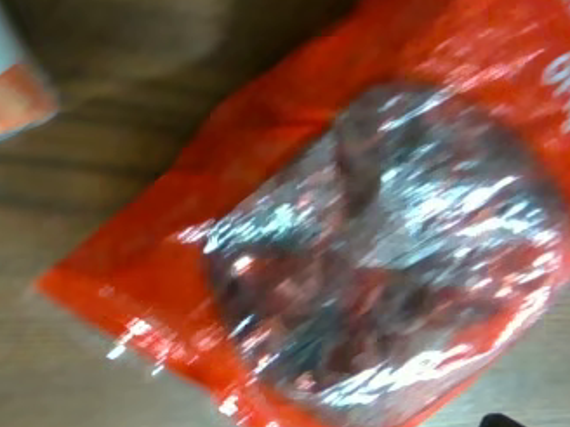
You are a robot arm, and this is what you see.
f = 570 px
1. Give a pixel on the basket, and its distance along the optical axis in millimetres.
no basket visible
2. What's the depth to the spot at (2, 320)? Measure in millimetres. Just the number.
127
